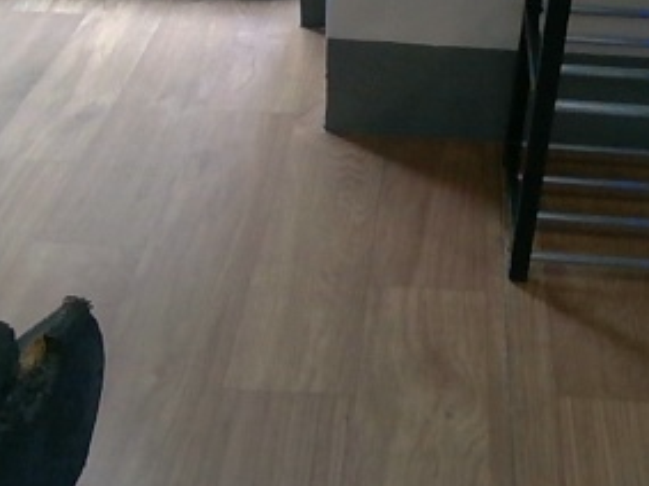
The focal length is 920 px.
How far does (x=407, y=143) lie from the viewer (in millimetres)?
1012

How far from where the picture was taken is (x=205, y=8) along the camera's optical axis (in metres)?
1.295

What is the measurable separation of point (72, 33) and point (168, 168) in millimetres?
372

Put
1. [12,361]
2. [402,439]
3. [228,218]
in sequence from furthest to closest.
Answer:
[228,218], [402,439], [12,361]

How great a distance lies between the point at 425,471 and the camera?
694 mm

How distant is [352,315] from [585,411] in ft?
0.692

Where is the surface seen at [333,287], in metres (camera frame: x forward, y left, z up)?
(0.833, -0.009, -0.039)

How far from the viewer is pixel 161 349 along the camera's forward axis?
30.91 inches

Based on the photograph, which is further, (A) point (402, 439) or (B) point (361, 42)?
(B) point (361, 42)

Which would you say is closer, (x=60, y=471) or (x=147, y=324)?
(x=60, y=471)

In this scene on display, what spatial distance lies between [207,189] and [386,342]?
0.279 m

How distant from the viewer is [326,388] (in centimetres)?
75.0

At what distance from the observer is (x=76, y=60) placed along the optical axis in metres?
1.173

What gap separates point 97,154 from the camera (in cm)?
100.8

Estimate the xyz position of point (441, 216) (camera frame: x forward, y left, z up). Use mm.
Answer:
(909, -117, 27)

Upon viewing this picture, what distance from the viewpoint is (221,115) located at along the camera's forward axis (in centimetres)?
106.5

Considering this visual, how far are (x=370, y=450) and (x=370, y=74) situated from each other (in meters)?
0.433

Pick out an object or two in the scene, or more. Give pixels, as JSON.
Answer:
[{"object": "grey skirting", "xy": [418, 88]}]
